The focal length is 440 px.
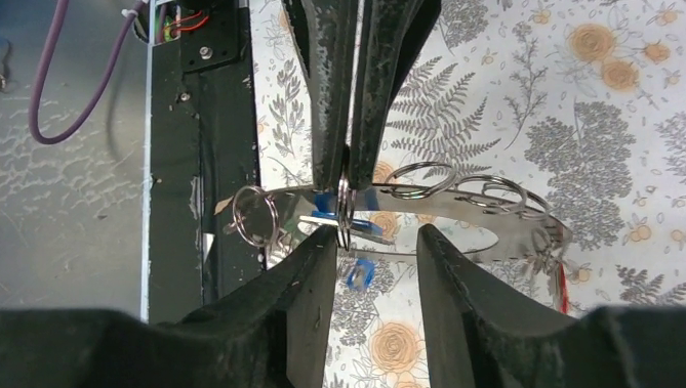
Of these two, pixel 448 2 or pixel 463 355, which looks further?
pixel 448 2

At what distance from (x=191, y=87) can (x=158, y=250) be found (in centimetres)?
18.0

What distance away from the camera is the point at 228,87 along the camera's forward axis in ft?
1.60

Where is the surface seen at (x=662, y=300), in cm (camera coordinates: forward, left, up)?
(32.2, -24.6, -8.2)

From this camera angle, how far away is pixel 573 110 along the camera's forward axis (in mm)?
376

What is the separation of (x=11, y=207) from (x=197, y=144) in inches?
9.36

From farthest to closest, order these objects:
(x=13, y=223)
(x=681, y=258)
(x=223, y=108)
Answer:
(x=13, y=223) → (x=223, y=108) → (x=681, y=258)

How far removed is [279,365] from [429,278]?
0.212ft

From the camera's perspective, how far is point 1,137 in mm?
564

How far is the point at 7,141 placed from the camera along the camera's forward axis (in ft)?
1.83

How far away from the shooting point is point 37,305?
484 millimetres

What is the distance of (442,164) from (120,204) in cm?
33.9

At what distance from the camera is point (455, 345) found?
3.27 inches

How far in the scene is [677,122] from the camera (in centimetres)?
34.9

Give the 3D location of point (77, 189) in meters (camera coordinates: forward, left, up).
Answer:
(0.509, 0.291, 0.005)

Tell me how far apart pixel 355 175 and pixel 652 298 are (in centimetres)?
32.5

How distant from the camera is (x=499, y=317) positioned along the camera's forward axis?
7.1 centimetres

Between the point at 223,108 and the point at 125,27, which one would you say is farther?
the point at 125,27

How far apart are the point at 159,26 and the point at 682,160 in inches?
22.24

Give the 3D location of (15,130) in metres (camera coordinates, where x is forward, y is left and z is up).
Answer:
(0.561, 0.393, 0.077)

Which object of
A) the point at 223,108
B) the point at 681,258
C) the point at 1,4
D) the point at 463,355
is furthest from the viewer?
the point at 1,4

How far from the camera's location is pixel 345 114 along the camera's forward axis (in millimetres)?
110
